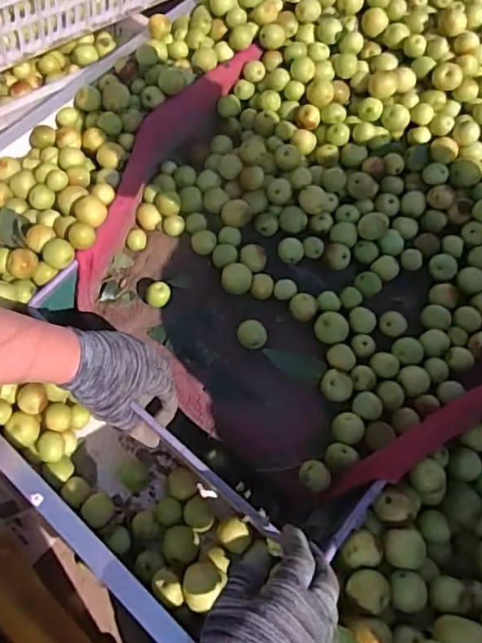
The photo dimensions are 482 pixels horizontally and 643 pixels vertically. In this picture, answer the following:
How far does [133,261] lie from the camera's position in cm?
72.5

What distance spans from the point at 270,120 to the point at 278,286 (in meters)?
0.252

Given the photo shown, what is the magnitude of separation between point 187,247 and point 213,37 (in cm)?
32.1

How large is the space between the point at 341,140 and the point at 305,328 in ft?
0.902

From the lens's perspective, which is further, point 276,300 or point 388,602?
point 276,300

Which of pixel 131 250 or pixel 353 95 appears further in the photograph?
pixel 353 95

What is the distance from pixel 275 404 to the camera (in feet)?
2.182

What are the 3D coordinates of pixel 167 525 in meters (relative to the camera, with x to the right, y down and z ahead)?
(-0.078, 0.204, 0.596)

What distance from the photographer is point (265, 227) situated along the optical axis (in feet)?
2.424

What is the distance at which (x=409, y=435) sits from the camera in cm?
60.1

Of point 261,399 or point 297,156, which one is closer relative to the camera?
point 261,399

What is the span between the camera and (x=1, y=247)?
0.615 meters

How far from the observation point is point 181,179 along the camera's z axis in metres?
0.753

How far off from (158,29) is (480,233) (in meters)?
0.514

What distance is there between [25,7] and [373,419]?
0.683m

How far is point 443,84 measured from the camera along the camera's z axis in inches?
30.29

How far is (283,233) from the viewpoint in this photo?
74.5 centimetres

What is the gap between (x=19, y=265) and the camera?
59.4 centimetres

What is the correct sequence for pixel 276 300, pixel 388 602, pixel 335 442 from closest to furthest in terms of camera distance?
1. pixel 388 602
2. pixel 335 442
3. pixel 276 300

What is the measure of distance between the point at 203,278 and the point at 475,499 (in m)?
0.370

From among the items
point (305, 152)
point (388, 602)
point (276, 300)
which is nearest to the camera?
point (388, 602)

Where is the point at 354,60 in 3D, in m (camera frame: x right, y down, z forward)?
(0.159, -0.375, 0.786)

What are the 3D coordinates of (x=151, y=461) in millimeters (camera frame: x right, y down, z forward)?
(-102, 150, 632)
